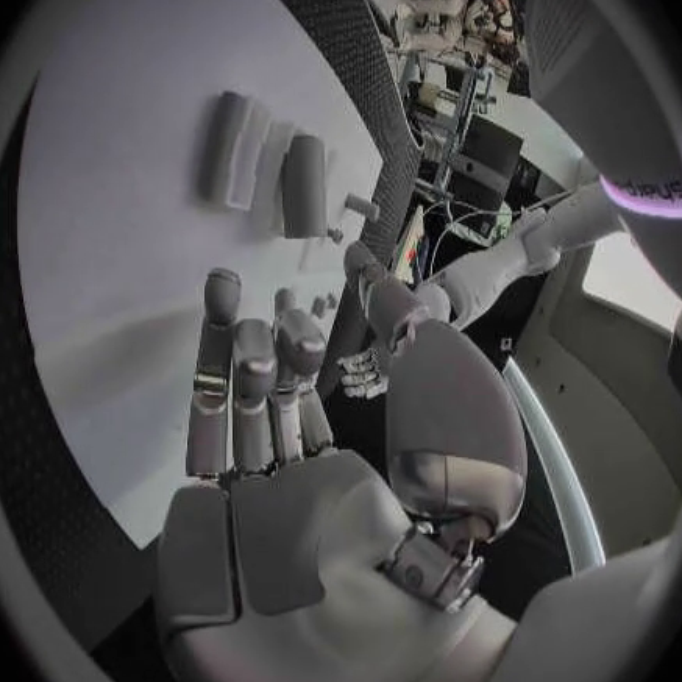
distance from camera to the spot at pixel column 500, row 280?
38.3 centimetres or so.
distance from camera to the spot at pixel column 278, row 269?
19.7 centimetres or so.
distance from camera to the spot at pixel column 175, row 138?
6.7 centimetres or so.
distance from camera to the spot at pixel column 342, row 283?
35.8 centimetres or so.
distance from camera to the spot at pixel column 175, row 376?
12.9 centimetres or so.
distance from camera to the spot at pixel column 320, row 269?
27.2 centimetres or so.
